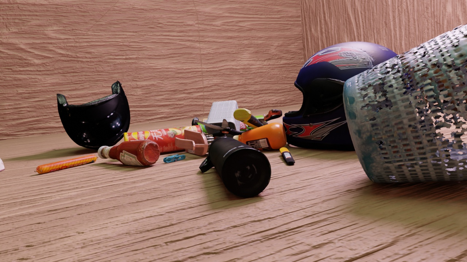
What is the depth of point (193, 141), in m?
0.834
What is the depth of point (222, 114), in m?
0.976
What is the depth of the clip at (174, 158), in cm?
79.8
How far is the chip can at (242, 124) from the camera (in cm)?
111.7
